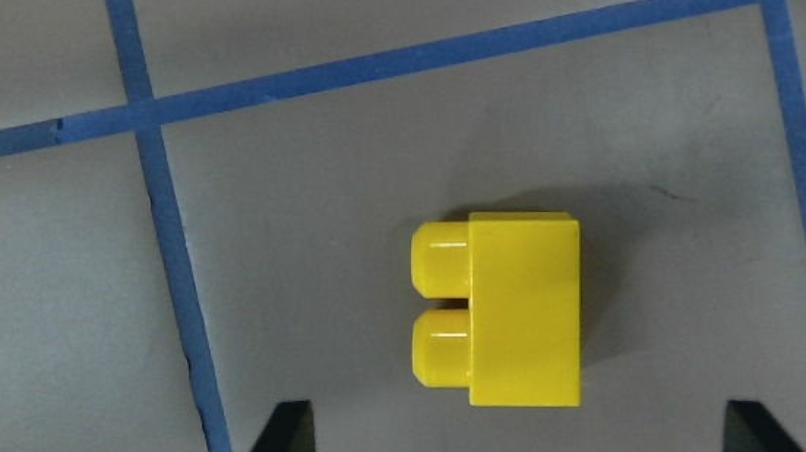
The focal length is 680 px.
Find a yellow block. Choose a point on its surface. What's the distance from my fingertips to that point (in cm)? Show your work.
Where the fingertips would meet: at (524, 415), depth ≈ 16.0 cm
Yellow block: at (508, 345), depth ≈ 22.6 cm
Ahead = object depth - fingertip depth = 22.6 - 16.0 = 6.6 cm
Right of the fingertips ≈ 0.0 cm
Down from the fingertips ≈ 0.0 cm
Total distance = √(ahead² + right² + down²) = √(6.6² + 0.0² + 0.0²) = 6.6 cm
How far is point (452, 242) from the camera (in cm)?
23.1
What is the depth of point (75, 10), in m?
0.253
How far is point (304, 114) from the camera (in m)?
0.254
